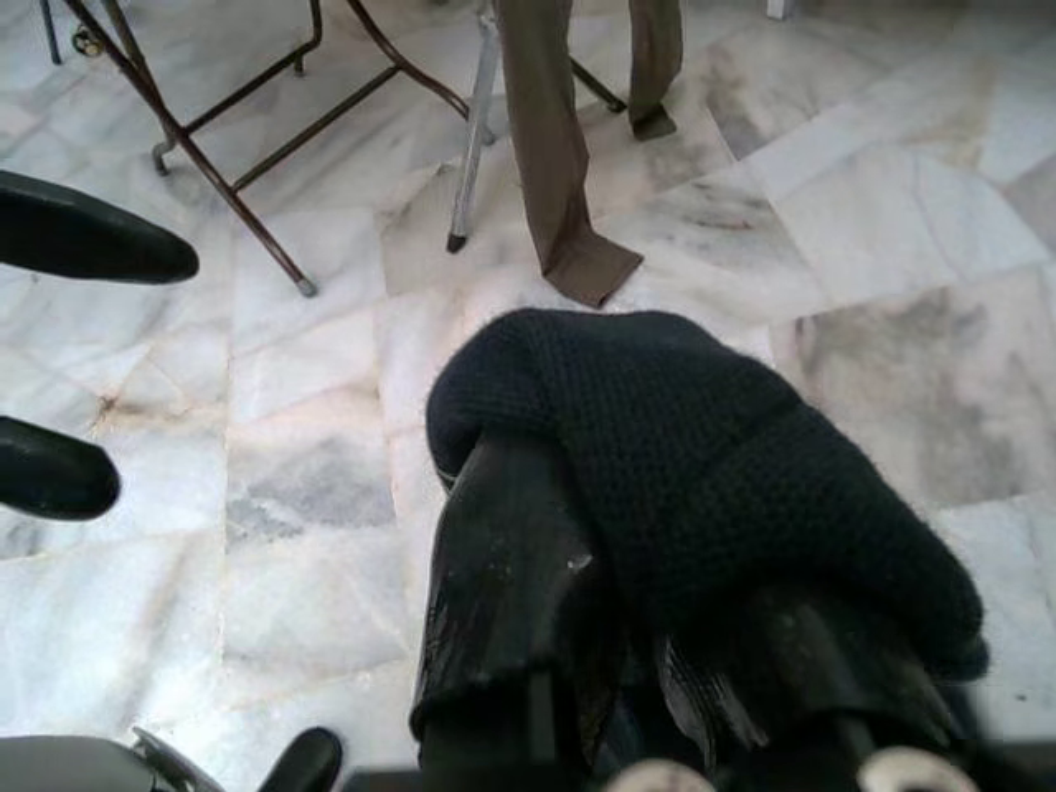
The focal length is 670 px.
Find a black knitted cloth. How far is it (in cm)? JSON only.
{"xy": [716, 482], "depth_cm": 5.6}
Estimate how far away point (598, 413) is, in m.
0.063
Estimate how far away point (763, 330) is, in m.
0.941
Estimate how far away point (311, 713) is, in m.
0.771
